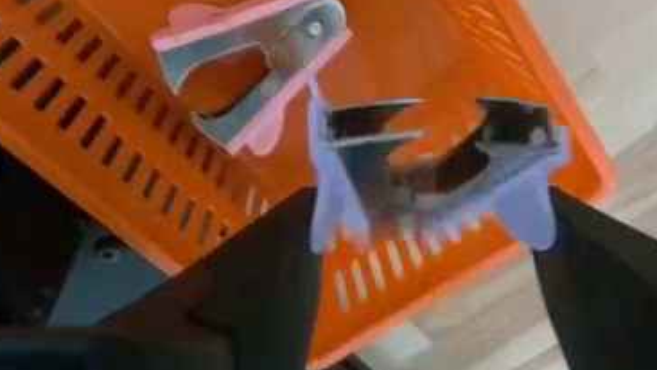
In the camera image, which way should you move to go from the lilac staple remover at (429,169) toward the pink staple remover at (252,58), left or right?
left

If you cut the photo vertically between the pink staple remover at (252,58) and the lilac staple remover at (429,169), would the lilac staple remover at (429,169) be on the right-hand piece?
yes

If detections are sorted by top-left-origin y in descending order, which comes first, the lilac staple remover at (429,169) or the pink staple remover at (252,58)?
the lilac staple remover

